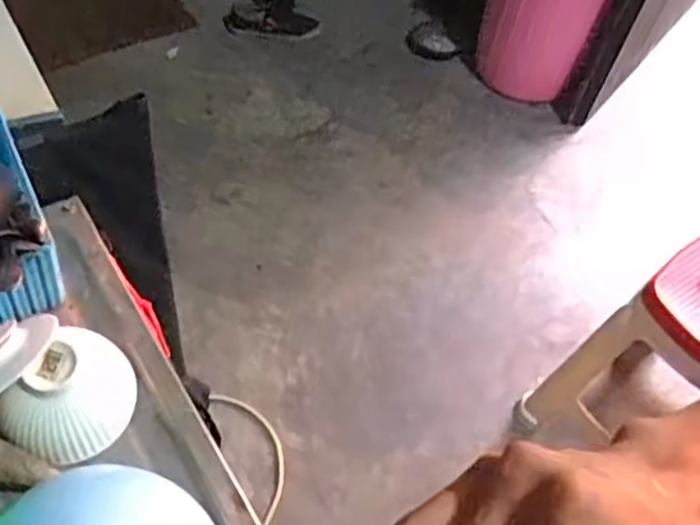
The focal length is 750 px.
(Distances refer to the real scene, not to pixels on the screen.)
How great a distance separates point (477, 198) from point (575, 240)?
0.825 feet

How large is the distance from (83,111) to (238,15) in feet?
1.580

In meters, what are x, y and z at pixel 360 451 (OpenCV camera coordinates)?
(0.018, 0.357, 1.439)

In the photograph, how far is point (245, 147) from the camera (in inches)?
70.80

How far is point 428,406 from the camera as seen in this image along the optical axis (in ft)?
5.070

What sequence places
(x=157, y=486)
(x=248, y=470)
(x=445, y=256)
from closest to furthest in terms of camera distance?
(x=157, y=486), (x=248, y=470), (x=445, y=256)

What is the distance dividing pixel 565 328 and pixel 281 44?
1034 millimetres

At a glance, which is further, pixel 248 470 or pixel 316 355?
pixel 316 355

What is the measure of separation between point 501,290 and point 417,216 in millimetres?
255

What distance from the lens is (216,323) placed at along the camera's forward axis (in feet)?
5.030

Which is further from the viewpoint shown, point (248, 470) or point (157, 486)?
point (248, 470)

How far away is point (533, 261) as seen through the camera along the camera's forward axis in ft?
5.947

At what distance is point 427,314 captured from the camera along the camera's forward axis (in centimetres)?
168.1

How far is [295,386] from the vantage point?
4.863 ft

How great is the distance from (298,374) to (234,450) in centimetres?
21.7

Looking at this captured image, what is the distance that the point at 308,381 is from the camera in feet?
4.930

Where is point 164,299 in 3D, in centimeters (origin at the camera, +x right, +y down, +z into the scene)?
(-21.5, 4.3, 85.3)

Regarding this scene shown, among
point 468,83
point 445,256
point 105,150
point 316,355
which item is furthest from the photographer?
point 468,83

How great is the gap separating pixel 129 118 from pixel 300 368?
2.970ft

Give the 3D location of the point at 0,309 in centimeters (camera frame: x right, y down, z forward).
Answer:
(-27.9, 3.8, 57.3)

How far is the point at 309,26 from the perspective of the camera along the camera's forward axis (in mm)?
2040

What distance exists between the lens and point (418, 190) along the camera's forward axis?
6.088 ft
